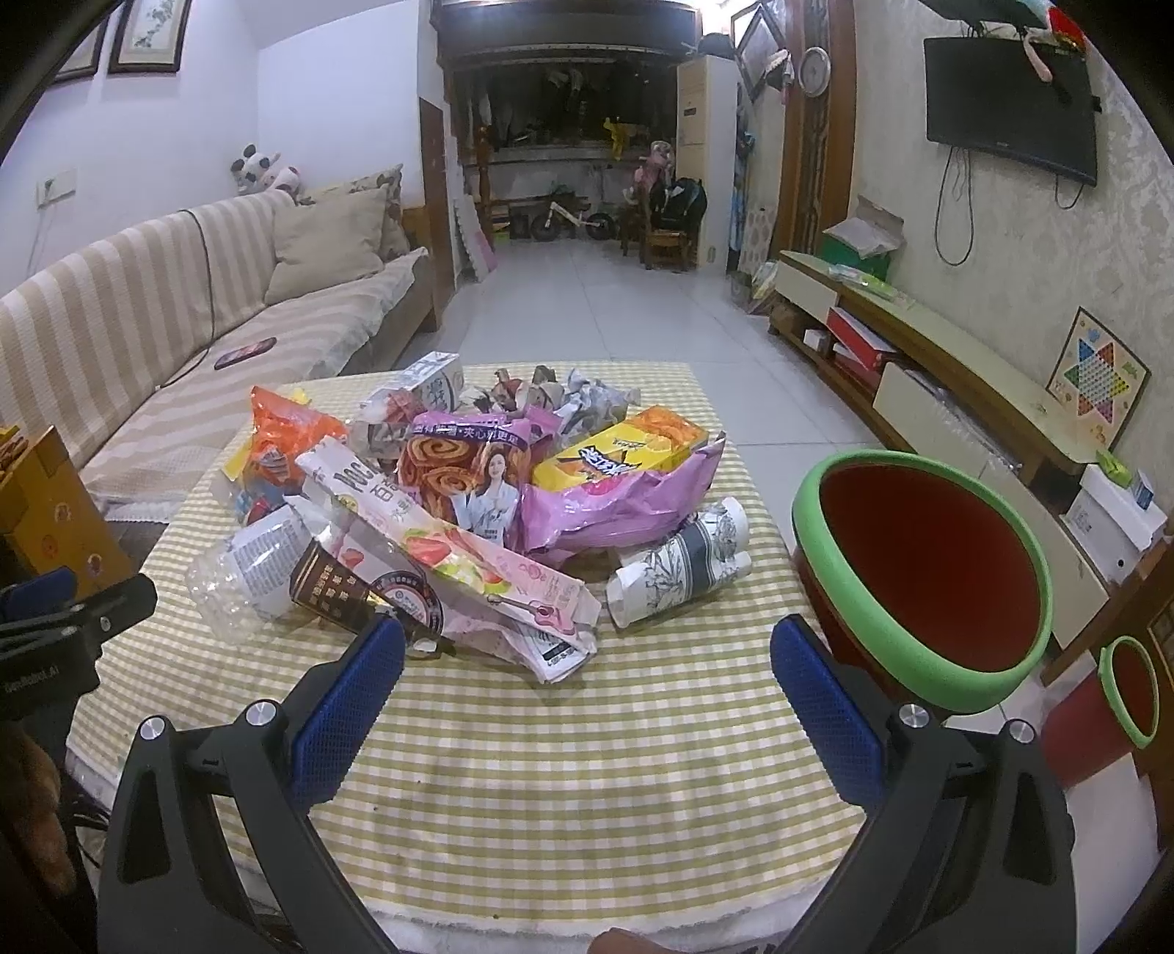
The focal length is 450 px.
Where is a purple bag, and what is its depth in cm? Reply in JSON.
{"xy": [588, 507], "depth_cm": 24.2}
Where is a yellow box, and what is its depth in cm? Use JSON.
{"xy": [624, 452], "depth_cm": 32.0}
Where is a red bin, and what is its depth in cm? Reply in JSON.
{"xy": [925, 566], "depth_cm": 35.6}
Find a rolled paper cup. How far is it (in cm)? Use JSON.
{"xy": [679, 566], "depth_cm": 22.3}
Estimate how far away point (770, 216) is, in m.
2.25
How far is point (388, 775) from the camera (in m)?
0.17
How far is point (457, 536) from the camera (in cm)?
20.3
